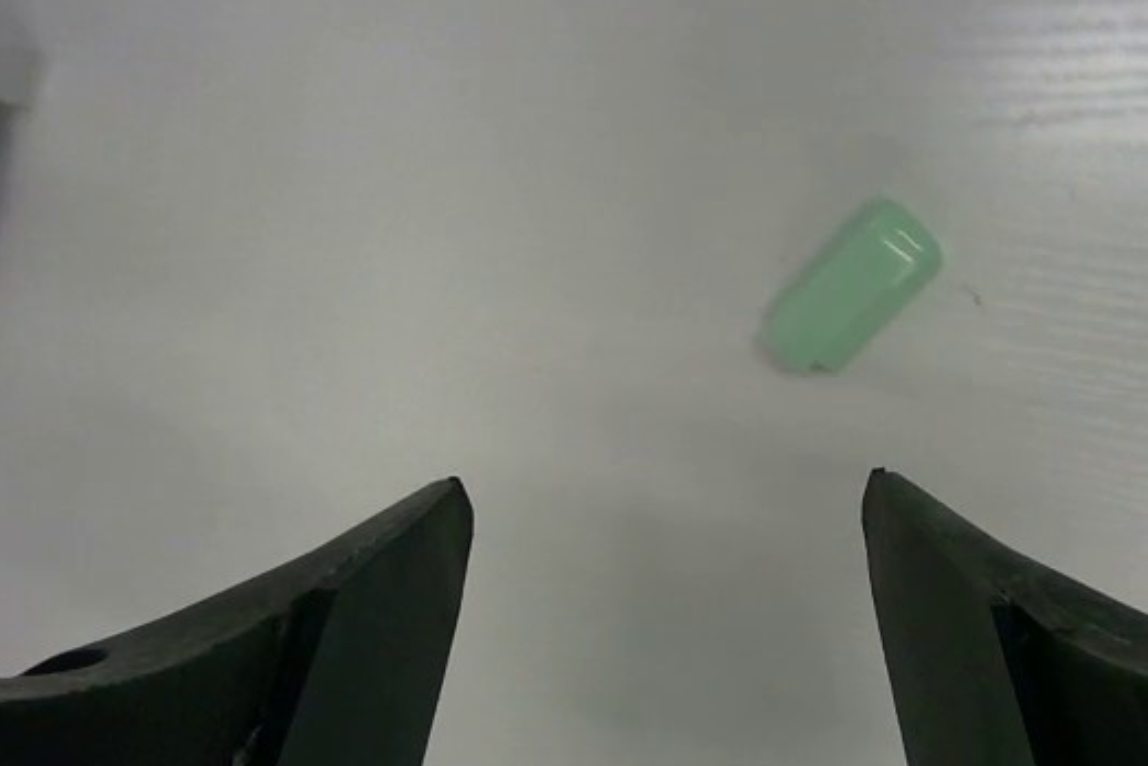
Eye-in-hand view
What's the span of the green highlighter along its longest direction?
About 5 centimetres.
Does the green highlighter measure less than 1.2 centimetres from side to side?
No.
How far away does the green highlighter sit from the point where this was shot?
About 21 centimetres.
